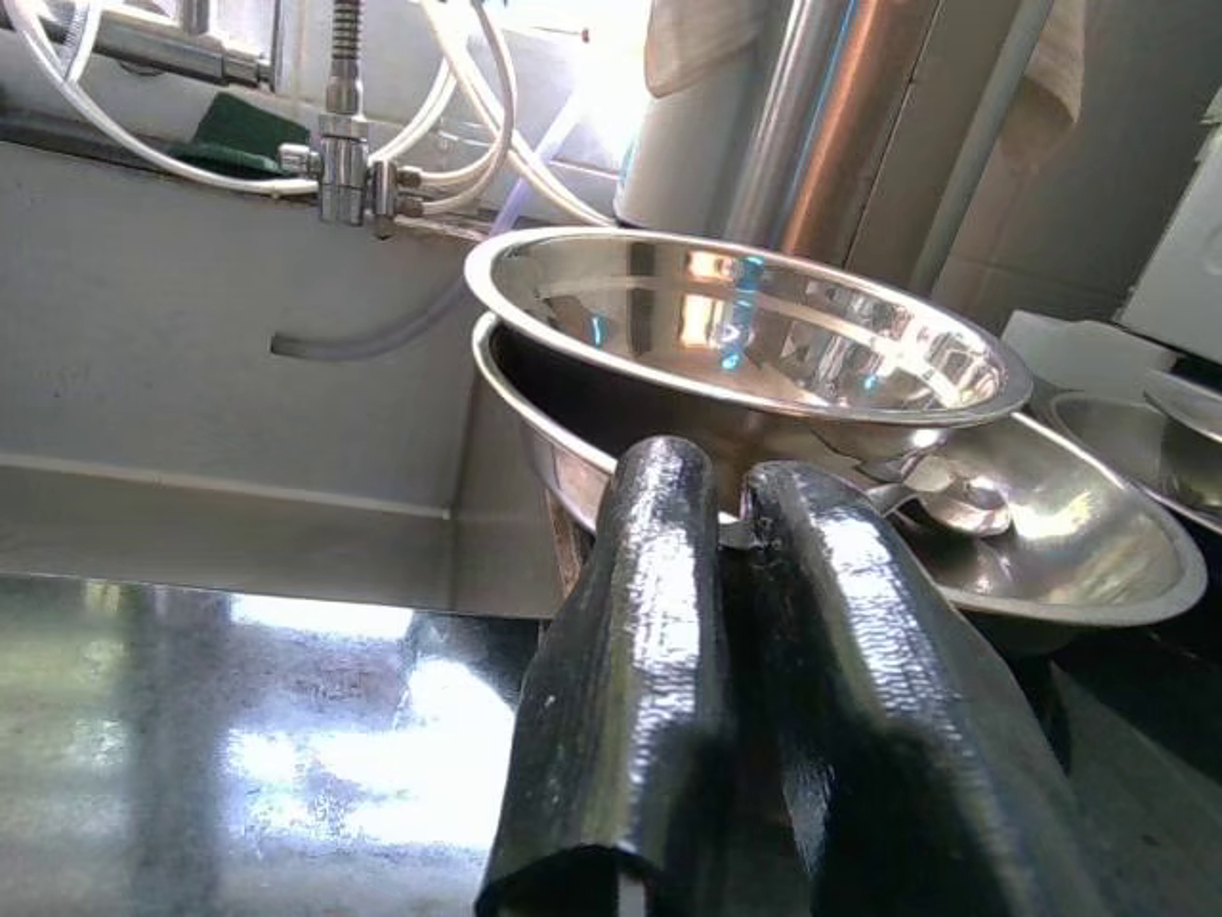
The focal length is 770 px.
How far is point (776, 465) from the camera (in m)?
0.093
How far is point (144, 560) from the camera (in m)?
0.481
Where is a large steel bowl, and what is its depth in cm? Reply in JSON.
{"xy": [757, 333], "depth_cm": 24.6}
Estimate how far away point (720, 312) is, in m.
0.246
